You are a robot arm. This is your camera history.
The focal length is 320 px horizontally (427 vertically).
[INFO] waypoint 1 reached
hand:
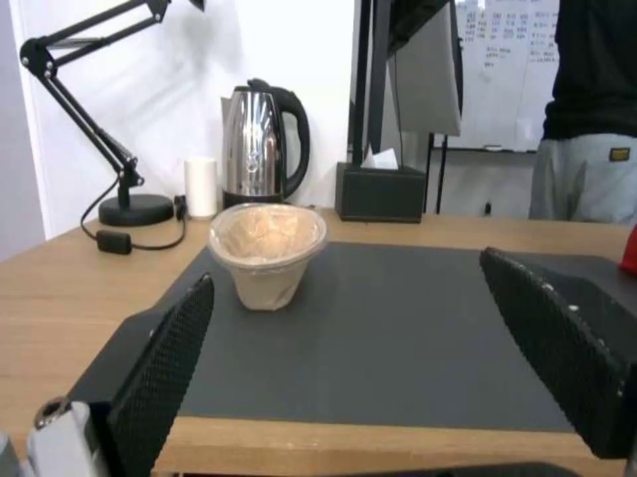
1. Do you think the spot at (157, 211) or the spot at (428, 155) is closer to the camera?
the spot at (157, 211)
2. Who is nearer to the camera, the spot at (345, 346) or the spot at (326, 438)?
the spot at (326, 438)
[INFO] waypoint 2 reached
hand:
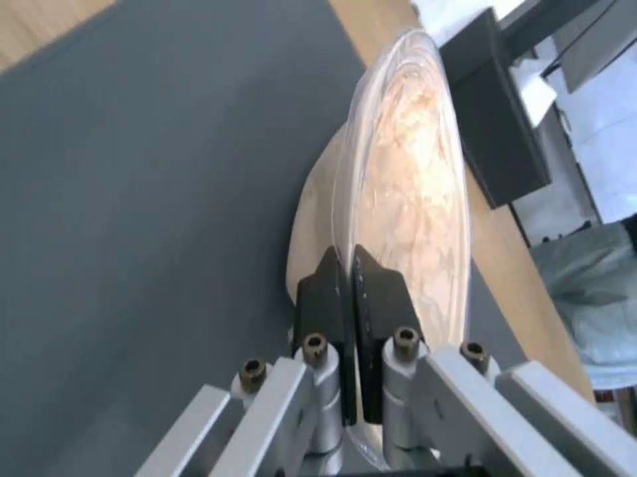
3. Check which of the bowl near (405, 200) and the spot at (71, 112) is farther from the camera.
the bowl near (405, 200)
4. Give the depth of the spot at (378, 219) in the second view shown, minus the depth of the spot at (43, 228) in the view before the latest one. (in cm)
-70.8 cm
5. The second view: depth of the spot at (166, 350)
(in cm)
12.6 cm
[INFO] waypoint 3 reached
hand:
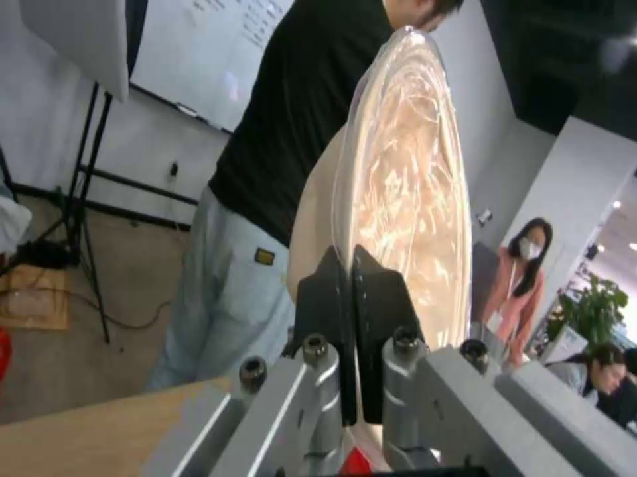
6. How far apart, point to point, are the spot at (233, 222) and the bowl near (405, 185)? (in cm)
60.2 cm
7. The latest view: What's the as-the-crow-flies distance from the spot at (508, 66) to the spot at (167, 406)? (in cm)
513.4 cm
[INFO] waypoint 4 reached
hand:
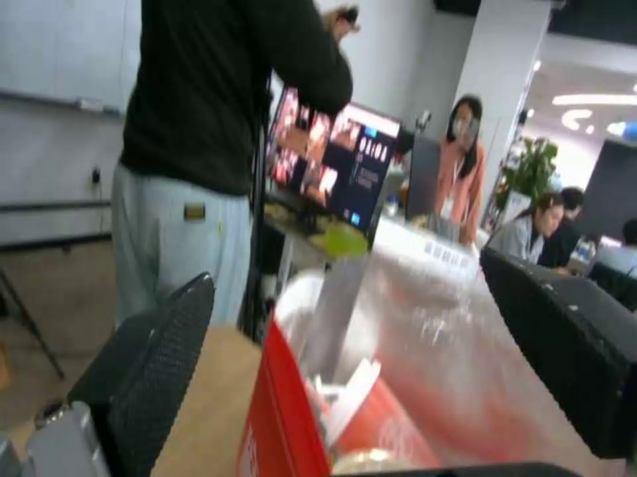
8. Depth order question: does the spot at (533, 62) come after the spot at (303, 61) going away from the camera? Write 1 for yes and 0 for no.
1
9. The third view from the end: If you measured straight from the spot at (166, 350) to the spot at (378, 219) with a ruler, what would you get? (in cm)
13.2 cm
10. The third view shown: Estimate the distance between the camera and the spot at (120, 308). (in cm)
171.0 cm
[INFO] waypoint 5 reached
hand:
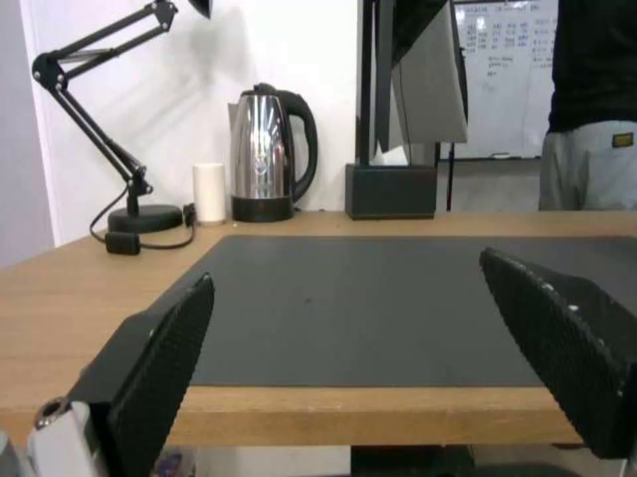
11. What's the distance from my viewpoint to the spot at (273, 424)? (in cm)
18.3 cm
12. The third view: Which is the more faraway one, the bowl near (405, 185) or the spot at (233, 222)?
the spot at (233, 222)
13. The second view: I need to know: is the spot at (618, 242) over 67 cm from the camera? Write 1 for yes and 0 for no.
1
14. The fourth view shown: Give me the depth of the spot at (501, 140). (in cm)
416.6 cm
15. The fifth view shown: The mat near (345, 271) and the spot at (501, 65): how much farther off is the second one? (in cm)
204.0 cm
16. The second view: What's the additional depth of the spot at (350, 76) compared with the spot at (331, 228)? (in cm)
14.2 cm
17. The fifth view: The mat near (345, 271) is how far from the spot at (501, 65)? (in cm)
267.7 cm
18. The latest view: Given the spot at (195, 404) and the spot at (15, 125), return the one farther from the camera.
the spot at (15, 125)
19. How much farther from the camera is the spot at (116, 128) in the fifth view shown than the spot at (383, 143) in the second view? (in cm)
65.2 cm
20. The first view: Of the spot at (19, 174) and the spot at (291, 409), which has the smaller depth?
the spot at (291, 409)
